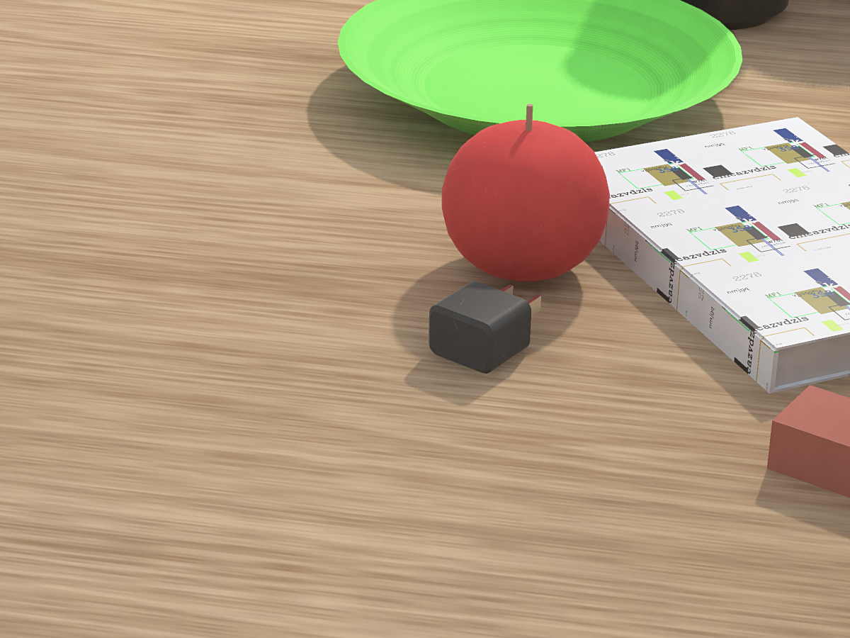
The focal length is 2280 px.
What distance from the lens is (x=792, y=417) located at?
30.02 inches

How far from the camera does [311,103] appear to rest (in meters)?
1.03

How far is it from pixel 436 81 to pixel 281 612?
408mm

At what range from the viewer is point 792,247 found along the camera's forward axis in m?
0.87

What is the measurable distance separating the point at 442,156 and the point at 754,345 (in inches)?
8.50

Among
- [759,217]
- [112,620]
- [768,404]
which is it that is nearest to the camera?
[112,620]

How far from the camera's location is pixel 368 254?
2.960ft

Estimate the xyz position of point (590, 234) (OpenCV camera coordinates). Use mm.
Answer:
(63, -32, 862)

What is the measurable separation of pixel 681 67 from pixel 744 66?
46 mm

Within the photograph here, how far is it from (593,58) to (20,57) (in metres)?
0.27

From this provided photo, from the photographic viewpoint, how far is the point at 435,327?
825 millimetres

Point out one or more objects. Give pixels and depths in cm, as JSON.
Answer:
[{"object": "book", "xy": [744, 242], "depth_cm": 87.6}]

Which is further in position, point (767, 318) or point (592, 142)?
point (592, 142)

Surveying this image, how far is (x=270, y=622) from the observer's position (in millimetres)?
688

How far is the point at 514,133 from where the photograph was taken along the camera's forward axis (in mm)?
862

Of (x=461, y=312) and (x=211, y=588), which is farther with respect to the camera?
(x=461, y=312)

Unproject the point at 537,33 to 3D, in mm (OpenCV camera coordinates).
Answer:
(54, -137, 1093)

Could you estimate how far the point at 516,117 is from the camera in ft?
3.32
